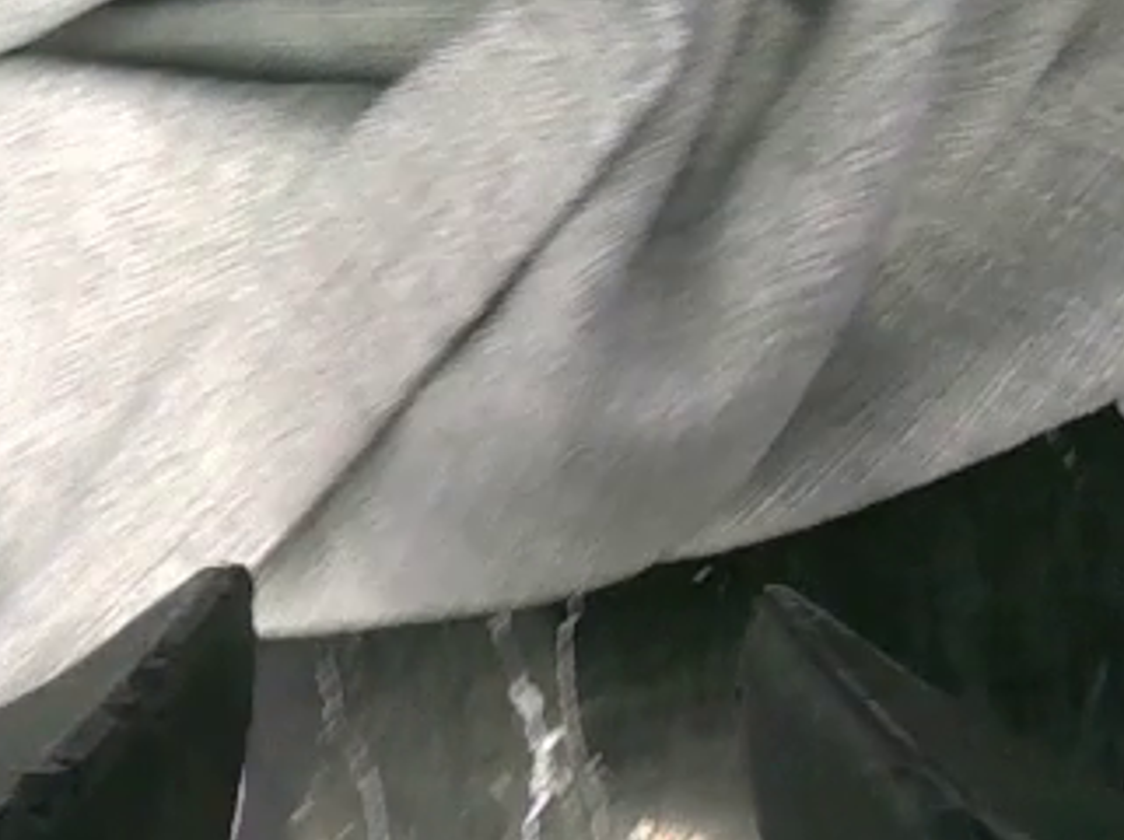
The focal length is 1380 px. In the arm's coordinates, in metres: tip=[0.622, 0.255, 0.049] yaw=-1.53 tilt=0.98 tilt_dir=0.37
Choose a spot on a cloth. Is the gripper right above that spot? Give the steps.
Cloth: pixel (477, 96)
Going straight down, the gripper lands at: (531, 611)
Offset right in the image ≈ 0.003 m
Offset up in the image ≈ 0.055 m
Image right, in the arm's axes = (cos(yaw), sin(yaw)) = (cos(-1.53), sin(-1.53)) = (0.041, -0.999)
Image up, in the arm's axes = (-sin(yaw), cos(yaw)) = (0.999, 0.041)
Move = offset right * image right + offset up * image up = 0.003 * (0.041, -0.999) + 0.055 * (0.999, 0.041) = (0.055, -0.001) m
Target = tip + move = (0.622, 0.255) + (0.055, -0.001) = (0.677, 0.254) m
Distance to move = sqrt(0.055^2 + (-0.001)^2) = 0.055 m
Lined up (within 0.02 m)? 0.055 >= 0.02, so no
